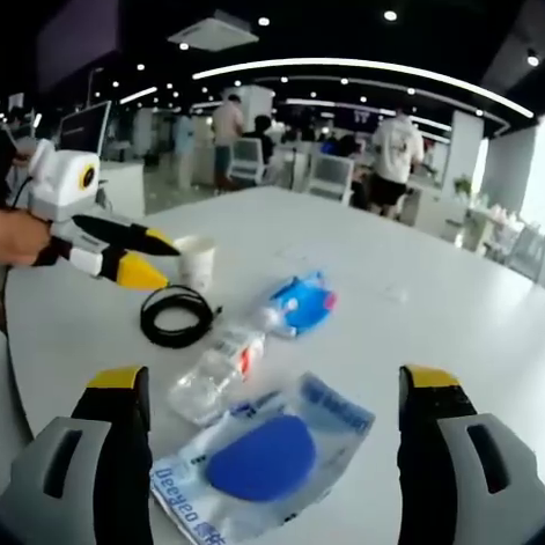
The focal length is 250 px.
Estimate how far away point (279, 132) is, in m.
3.460
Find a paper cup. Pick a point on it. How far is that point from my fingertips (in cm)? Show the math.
Where the fingertips would meet: pixel (290, 362), depth ≈ 12.8 cm
Paper cup: pixel (201, 244), depth ≈ 40.9 cm
Ahead = object depth - fingertip depth = 40.9 - 12.8 = 28.1 cm
Right of the fingertips ≈ -12.8 cm
Down from the fingertips ≈ -8.6 cm
Straight-line distance = √(ahead² + right² + down²) = √(28.1² + (-12.8)² + (-8.6)²) = 32.1 cm
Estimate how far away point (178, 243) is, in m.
0.395
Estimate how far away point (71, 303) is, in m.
0.321
